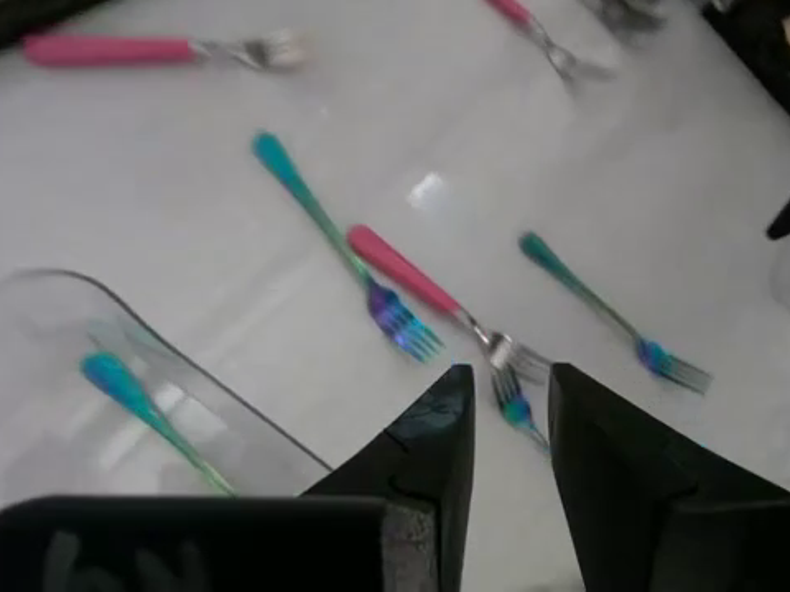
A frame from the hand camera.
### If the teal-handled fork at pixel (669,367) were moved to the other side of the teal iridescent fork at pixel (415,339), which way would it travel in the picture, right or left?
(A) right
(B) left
(B)

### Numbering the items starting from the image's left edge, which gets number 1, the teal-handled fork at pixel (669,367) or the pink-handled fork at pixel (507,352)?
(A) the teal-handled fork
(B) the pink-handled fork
(B)

